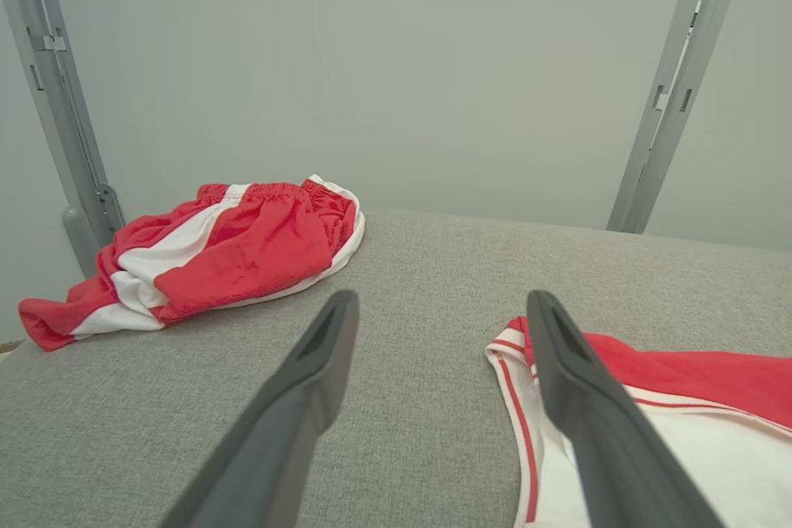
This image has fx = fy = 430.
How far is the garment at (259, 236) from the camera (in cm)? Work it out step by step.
Real size ~ 22.7 cm
Edges: (78, 284), (359, 210)
Size in the image = sqrt((359 - 78)**2 + (284 - 210)**2) = 291 px
Depth = focal length * real size / size in the image = 430 * 22.7 / 291 = 33.5 cm
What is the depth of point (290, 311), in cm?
31.1
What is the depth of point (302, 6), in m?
0.646
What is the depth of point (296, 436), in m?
0.072
